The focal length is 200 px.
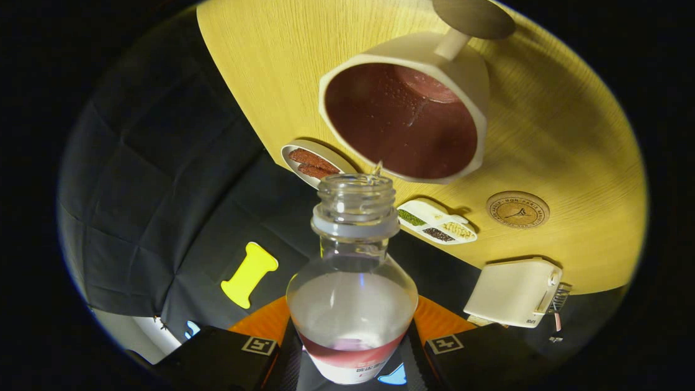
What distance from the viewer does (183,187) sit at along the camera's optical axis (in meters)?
0.660

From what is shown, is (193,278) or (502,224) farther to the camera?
(193,278)

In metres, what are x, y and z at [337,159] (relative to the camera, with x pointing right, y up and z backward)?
(-0.017, 0.070, -0.338)

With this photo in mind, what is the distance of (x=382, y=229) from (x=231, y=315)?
2.945ft

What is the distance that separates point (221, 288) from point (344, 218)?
0.891 meters

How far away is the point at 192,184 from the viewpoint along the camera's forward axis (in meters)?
0.692

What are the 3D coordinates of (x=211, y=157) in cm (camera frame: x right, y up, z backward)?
(-58.2, 19.9, -72.2)

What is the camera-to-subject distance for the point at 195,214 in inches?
29.01

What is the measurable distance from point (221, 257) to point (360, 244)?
87.4 cm

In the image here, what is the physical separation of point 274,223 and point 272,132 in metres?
0.436

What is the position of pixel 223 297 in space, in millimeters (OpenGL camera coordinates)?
(-525, -474, -627)

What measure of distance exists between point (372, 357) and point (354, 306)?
0.144 feet

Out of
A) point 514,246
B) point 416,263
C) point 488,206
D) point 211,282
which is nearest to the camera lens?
point 488,206

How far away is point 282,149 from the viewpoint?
0.402 metres

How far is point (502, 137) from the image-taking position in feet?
0.452

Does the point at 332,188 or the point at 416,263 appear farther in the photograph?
the point at 416,263

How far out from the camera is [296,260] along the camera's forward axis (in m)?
0.653

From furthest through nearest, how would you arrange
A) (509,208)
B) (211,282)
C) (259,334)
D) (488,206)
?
(211,282) → (488,206) → (509,208) → (259,334)

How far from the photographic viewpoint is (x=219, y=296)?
63.0cm

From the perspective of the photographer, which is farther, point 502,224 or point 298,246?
point 298,246

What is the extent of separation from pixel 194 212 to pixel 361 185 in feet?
3.178

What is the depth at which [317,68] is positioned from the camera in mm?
186

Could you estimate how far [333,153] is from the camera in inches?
13.39
